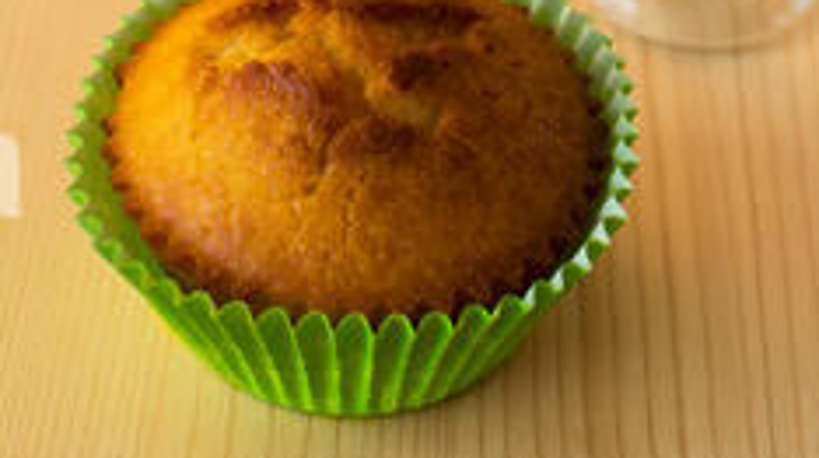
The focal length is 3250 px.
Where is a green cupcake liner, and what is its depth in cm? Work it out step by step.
Pixel: (348, 344)
Opposite edges: (96, 246), (621, 218)
Span in pixels = √((621 - 96)² + (246 - 218)²) = 526 px
Real span ≈ 6.6 cm
Distance = focal length × real span / span in pixels = 3250 × 6.6 / 526 = 40.8 cm
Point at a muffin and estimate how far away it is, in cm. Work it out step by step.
Pixel: (351, 166)
Opposite edges: (78, 173), (631, 159)
Span in pixels = √((631 - 78)² + (173 - 159)²) = 553 px
Real span ≈ 7.0 cm
Distance = focal length × real span / span in pixels = 3250 × 7.0 / 553 = 41.1 cm
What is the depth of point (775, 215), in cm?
45.2
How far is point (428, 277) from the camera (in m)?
0.404
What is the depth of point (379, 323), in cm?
40.2
